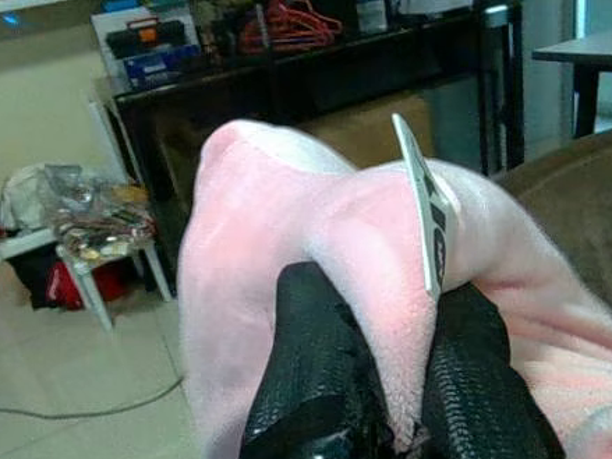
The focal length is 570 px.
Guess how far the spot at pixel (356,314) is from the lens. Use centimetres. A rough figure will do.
Around 7 centimeters.
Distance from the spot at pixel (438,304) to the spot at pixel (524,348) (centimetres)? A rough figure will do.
Around 5 centimeters.
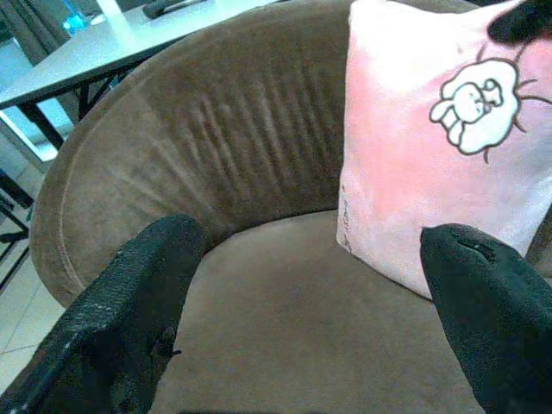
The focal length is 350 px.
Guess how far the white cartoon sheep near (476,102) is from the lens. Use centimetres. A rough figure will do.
Around 35 centimeters.
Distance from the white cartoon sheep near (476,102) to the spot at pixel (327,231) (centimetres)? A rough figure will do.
Around 37 centimeters.
